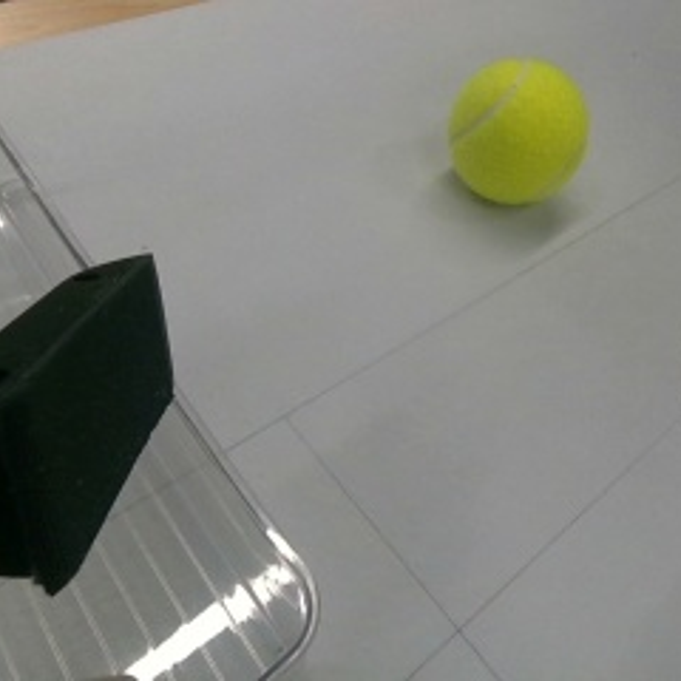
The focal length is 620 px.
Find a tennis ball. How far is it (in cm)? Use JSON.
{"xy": [517, 117], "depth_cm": 26.7}
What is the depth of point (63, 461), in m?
0.071
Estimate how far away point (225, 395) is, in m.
0.224
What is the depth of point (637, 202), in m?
0.332
